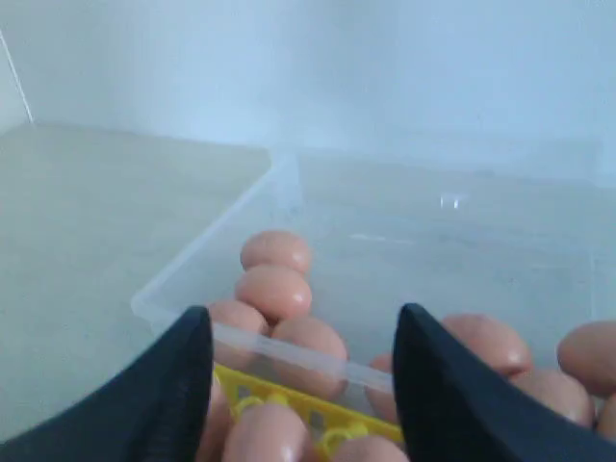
- the seated egg seen at column 269, row 439 ↔ the surface at column 231, row 435 distance: 0.02 m.
- the surface at column 336, row 388 ↔ the surface at column 408, row 205 distance: 0.28 m.
- the surface at column 369, row 62 ↔ the surface at column 281, row 421 distance: 0.42 m.
- the surface at column 377, row 260 ↔ the surface at column 75, row 83 distance: 0.61 m.
- larger camera distance the seated egg seen at column 269, row 439 or the surface at column 336, row 388: The surface at column 336, row 388.
- the surface at column 369, row 62 observed depth: 0.53 m.
- the surface at column 75, row 83 range from camera: 0.76 m.
- camera-to-surface at column 377, row 260 distance: 0.40 m.
